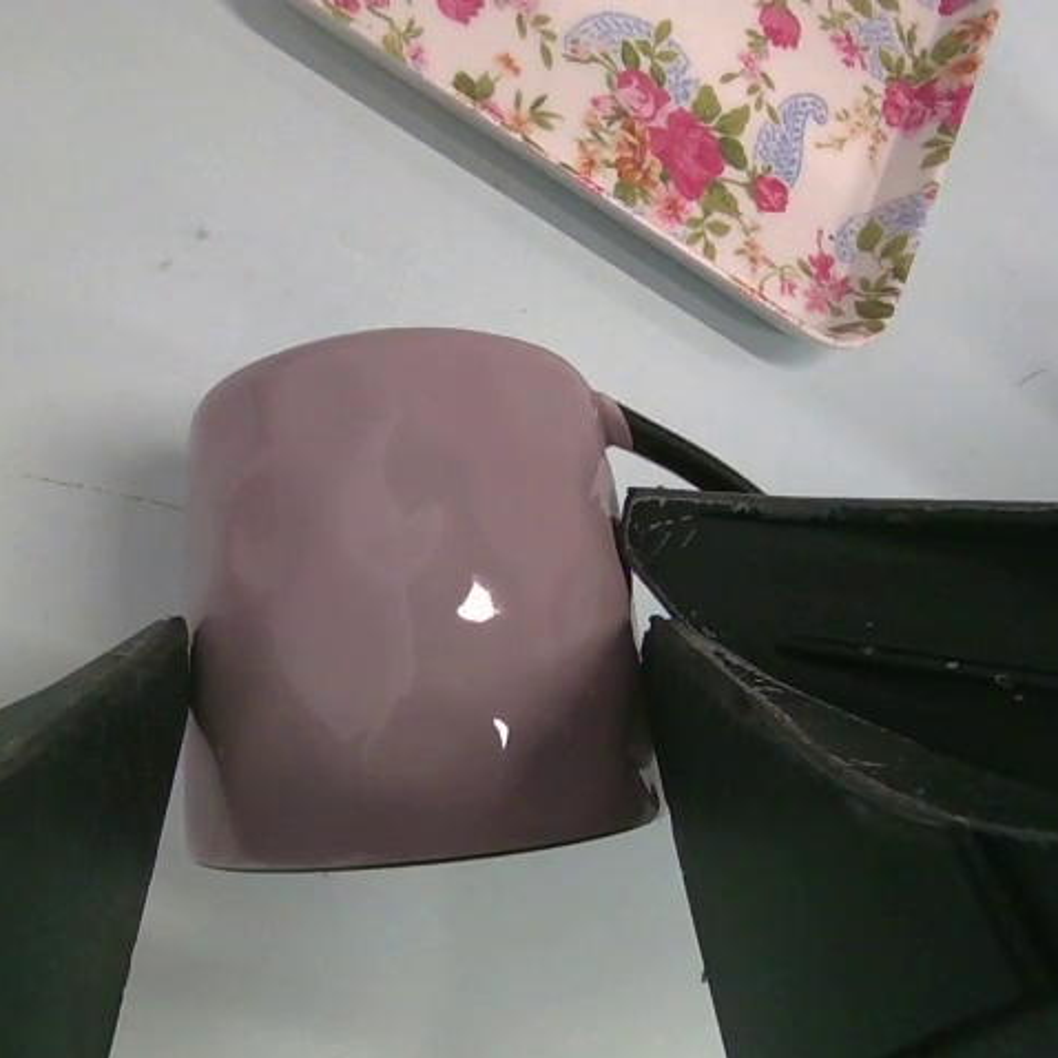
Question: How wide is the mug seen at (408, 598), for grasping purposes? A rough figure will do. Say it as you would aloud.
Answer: eight centimetres

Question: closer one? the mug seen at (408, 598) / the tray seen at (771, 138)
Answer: the mug

